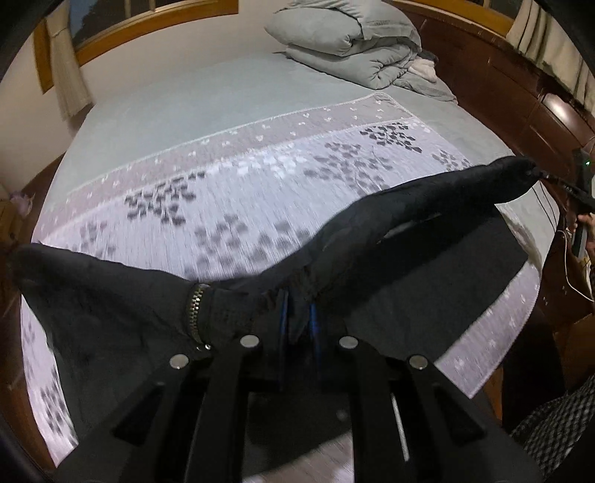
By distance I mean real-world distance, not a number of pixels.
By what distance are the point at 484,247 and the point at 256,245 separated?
416 mm

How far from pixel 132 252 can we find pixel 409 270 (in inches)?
18.01

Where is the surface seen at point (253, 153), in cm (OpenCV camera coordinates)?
(-11.5, -23.1, 53.7)

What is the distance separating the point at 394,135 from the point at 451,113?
69.4cm

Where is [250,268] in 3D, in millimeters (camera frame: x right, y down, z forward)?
(-73, 36, 335)

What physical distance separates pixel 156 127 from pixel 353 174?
2.362 ft

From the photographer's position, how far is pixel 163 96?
0.851m

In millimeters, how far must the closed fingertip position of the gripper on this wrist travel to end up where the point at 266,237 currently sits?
257

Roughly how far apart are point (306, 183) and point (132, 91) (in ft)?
6.092

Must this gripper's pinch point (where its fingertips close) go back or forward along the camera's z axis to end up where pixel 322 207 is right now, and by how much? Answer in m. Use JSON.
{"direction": "forward", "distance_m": 0.301}

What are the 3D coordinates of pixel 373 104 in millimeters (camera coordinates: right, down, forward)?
(299, -569, 760)

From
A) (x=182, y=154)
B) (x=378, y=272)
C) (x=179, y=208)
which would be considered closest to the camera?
(x=378, y=272)

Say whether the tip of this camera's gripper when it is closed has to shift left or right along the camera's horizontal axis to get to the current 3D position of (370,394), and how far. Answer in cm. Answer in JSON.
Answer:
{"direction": "right", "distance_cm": 2.0}

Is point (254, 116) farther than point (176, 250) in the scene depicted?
Yes

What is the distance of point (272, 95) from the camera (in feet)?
2.605

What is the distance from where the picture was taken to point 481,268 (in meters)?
0.305

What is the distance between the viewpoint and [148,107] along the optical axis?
766mm

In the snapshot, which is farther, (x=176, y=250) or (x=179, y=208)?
(x=179, y=208)

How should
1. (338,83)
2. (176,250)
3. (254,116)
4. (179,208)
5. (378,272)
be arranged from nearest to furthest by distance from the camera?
(378,272) → (176,250) → (179,208) → (254,116) → (338,83)

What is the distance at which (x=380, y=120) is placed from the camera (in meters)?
0.693

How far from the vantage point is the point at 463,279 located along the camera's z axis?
29.5 centimetres

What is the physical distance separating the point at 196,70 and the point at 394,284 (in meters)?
2.018

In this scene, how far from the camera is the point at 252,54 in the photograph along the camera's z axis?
4.522 feet

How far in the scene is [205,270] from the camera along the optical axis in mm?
328

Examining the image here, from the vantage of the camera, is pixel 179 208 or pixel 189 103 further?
pixel 189 103

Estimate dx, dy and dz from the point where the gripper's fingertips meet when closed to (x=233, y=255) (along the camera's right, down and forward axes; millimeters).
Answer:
(-102, -18, 216)

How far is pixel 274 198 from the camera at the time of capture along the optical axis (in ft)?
1.444
